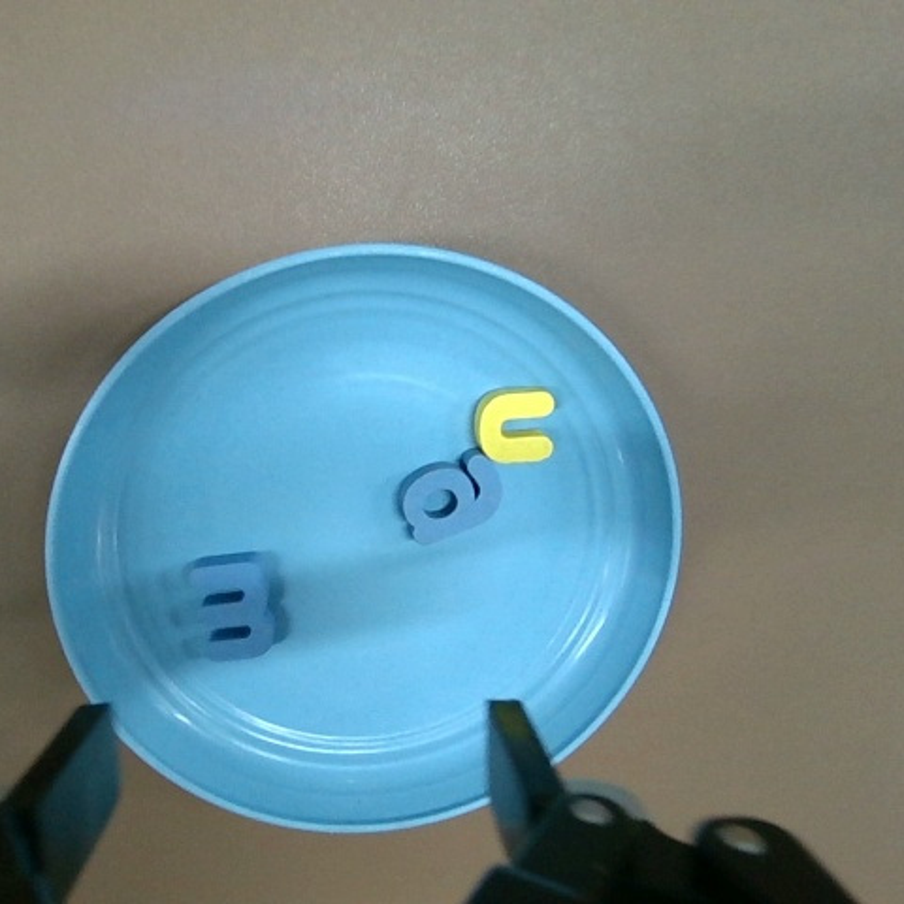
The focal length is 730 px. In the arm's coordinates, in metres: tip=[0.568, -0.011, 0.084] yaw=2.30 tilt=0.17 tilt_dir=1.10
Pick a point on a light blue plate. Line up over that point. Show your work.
Light blue plate: at (264, 422)
Spot straight below the gripper: (299, 566)
Offset right in the picture ~ -0.009 m
Offset up in the picture ~ 0.050 m
Picture right, in the arm's axes = (cos(yaw), sin(yaw)) = (cos(2.30), sin(2.30)) = (-0.666, 0.746)
Picture up, in the arm's axes = (-sin(yaw), cos(yaw)) = (-0.746, -0.666)
Move = offset right * picture right + offset up * picture up = -0.009 * (-0.666, 0.746) + 0.050 * (-0.746, -0.666) = (-0.031, -0.040) m
New position = tip + move = (0.568, -0.011) + (-0.031, -0.040) = (0.537, -0.051) m
Length of the move = sqrt((-0.031)**2 + (-0.040)**2) = 0.051 m
Lined up before the move (within 0.02 m)? 0.051 >= 0.02, so no
